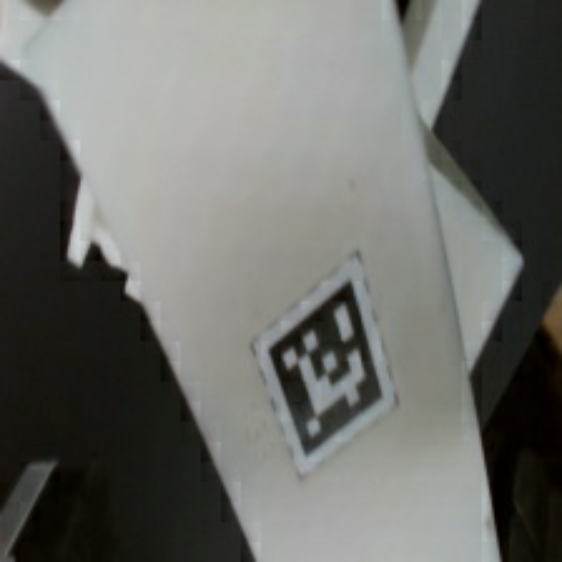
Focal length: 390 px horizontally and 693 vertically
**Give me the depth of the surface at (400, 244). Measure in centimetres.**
approx. 8.1 cm

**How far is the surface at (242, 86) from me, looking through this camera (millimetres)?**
approx. 69 mm

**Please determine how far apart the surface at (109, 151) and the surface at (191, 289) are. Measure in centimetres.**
approx. 2.0 cm

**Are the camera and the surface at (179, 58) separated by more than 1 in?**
yes

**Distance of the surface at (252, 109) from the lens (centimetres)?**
approx. 7.0 cm

